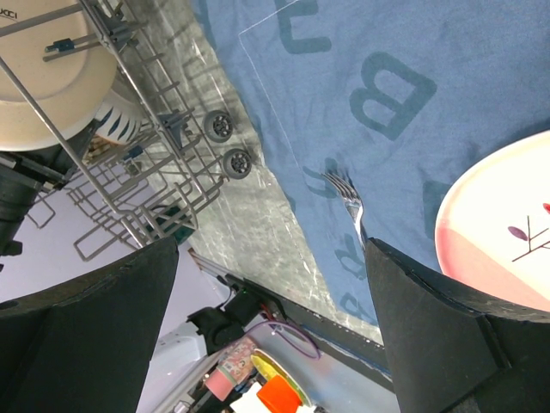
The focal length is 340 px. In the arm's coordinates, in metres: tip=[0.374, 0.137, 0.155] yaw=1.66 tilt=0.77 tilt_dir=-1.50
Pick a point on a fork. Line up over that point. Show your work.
Fork: pixel (348, 194)
Where the gripper would land: (422, 117)
Offset right in the image ≈ -0.041 m
Offset up in the image ≈ -0.102 m
Image right, in the arm's axes = (cos(yaw), sin(yaw)) = (cos(1.66), sin(1.66)) = (-0.089, 0.996)
Image up, in the arm's axes = (-sin(yaw), cos(yaw)) = (-0.996, -0.089)
Move = offset right · image right + offset up · image up = -0.041 · (-0.089, 0.996) + (-0.102) · (-0.996, -0.089) = (0.105, -0.032) m
Target = tip + move = (0.374, 0.137) + (0.105, -0.032) = (0.479, 0.105) m
Distance to move = √(0.105² + (-0.032)²) = 0.110 m
Lined up to begin with (within 0.02 m)? 0.110 ≥ 0.02, so no
